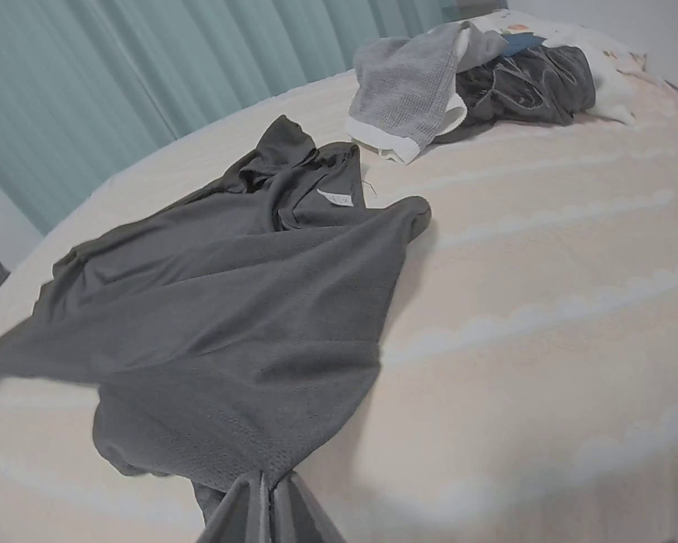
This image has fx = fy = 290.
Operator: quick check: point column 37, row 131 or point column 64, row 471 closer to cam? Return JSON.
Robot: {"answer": "point column 64, row 471"}
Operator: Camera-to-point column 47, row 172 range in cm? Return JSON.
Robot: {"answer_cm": 138.8}
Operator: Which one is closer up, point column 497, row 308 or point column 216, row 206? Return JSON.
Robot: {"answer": "point column 497, row 308"}
